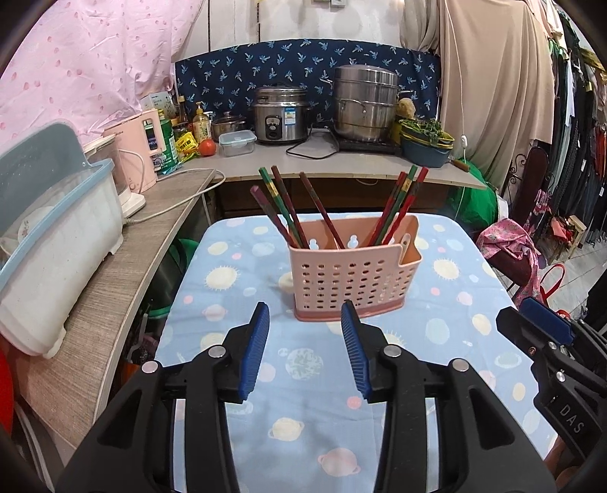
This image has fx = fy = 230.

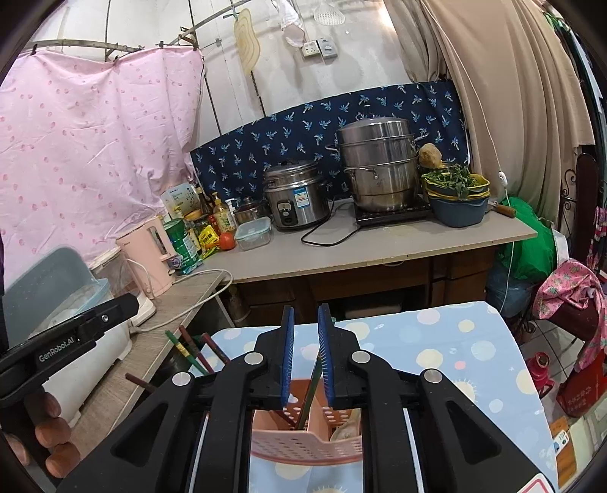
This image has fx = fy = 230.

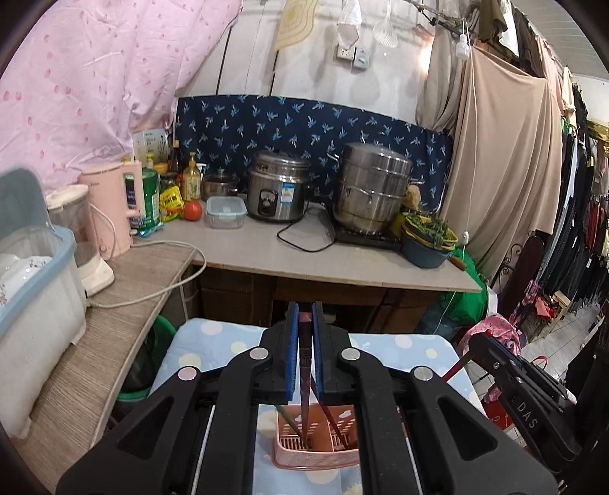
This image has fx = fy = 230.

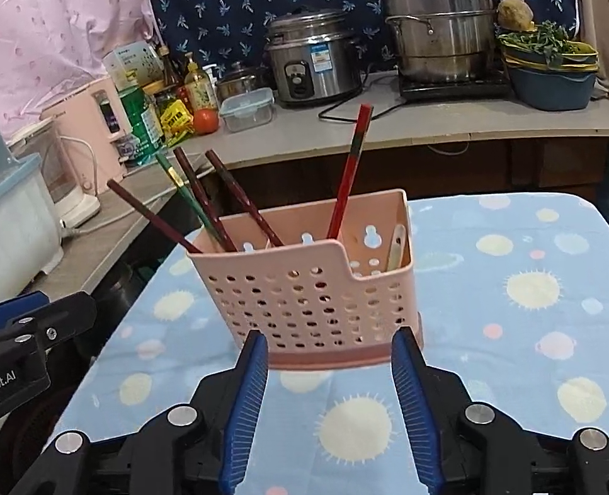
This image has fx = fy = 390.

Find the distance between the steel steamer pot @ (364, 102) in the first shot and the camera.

Somewhere near 740 mm.

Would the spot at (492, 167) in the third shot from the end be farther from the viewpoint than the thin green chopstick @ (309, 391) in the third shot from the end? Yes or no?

Yes.

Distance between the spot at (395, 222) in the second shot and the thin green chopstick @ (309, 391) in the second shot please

707 mm

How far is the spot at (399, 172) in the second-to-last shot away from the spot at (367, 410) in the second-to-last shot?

Estimated: 830 mm.

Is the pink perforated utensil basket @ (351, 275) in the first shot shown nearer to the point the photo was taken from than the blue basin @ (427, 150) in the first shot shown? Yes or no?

Yes.

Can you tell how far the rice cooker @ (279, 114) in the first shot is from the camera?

Close to 837 mm.

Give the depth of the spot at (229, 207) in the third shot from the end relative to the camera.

About 1173 mm.

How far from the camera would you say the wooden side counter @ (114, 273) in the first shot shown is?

331 mm or so.

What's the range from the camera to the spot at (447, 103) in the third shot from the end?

Estimated at 768 mm.

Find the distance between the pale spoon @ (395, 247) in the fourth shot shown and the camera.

It's roughly 340 mm from the lens.

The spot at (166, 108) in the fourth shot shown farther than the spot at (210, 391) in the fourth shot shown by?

It's 1005 mm deeper.

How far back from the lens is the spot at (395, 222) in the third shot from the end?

Depth: 784 mm.

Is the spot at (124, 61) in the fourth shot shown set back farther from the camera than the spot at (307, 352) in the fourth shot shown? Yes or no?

Yes.

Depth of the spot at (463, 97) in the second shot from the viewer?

Approximately 675 mm.

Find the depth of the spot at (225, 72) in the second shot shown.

It's about 975 mm away.

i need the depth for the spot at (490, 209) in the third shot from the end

Looks like 694 mm.

